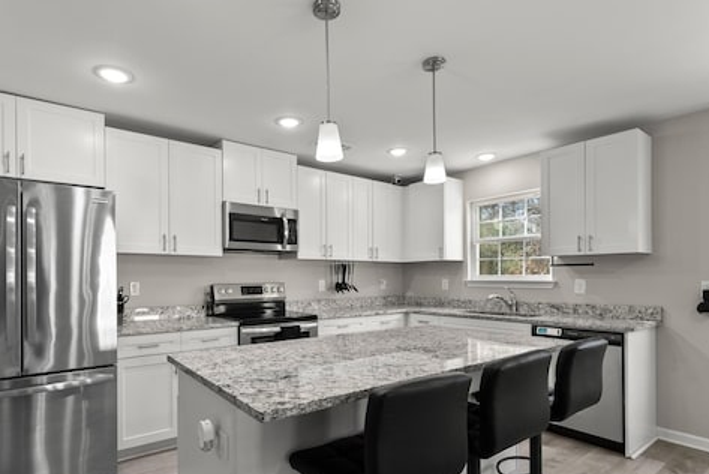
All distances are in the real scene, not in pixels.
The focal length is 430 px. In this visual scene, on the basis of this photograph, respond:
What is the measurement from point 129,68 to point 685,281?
13.3 feet

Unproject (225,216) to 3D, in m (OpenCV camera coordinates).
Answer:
(-1.10, -0.17, 3.56)

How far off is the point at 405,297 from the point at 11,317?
425 cm

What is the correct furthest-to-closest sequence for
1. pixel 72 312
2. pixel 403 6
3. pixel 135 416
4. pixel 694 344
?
1. pixel 694 344
2. pixel 135 416
3. pixel 72 312
4. pixel 403 6

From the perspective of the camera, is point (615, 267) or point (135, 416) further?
point (615, 267)

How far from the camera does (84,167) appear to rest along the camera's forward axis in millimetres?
2810

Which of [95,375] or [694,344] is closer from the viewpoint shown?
[95,375]

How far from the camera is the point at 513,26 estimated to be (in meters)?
2.15

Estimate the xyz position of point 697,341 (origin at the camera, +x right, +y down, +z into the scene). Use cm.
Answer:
(248, 77, 325)

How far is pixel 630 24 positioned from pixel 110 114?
10.4ft

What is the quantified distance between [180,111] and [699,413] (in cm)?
432

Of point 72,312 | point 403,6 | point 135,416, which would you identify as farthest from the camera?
point 135,416

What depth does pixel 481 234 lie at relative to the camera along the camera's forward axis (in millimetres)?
4850

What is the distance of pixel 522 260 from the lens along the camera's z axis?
14.6ft

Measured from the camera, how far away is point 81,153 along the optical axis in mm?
2805

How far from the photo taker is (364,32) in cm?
213

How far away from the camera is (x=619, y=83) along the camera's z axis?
2833mm

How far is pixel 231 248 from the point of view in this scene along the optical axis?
3566 mm

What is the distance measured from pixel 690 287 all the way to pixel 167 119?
4069 millimetres

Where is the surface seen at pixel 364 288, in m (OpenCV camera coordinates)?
(0.11, 0.64, 5.16)

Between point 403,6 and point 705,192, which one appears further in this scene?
point 705,192

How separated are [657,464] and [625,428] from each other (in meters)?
0.26

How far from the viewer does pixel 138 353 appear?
280 cm
